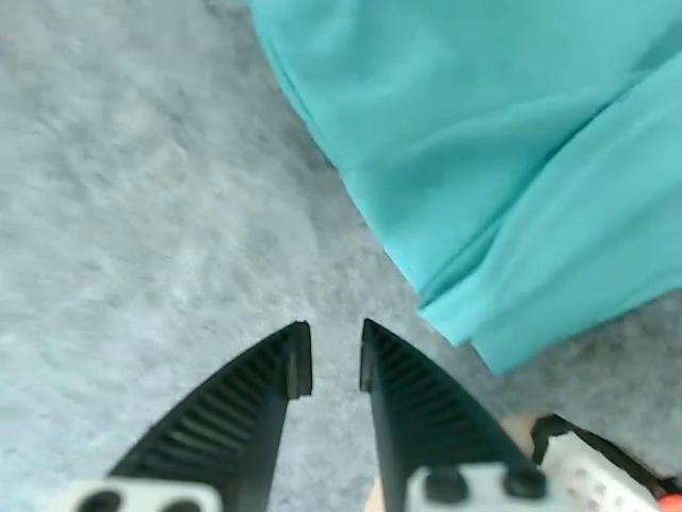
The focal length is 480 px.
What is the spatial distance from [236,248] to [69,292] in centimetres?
6.1

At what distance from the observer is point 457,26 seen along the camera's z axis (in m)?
0.130

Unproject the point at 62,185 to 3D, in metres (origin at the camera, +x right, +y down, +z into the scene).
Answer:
(-0.084, -0.021, 0.153)

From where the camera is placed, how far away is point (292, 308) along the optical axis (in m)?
0.174

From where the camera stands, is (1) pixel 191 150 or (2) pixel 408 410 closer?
(2) pixel 408 410

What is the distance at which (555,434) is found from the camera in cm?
17.6

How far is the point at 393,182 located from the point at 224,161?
0.053m

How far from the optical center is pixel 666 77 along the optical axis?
0.135 meters

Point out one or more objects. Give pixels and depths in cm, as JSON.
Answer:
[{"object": "teal shirt", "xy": [480, 128], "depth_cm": 13.9}]

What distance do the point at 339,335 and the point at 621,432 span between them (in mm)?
118

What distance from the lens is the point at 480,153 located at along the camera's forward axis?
5.63 inches

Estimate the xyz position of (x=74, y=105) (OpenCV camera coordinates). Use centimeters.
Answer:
(-7.5, -4.3, 14.3)

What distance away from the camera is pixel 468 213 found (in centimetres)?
15.0

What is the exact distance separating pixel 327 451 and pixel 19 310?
0.405ft

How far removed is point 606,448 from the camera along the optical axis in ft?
0.588

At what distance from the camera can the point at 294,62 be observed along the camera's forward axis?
0.132 meters
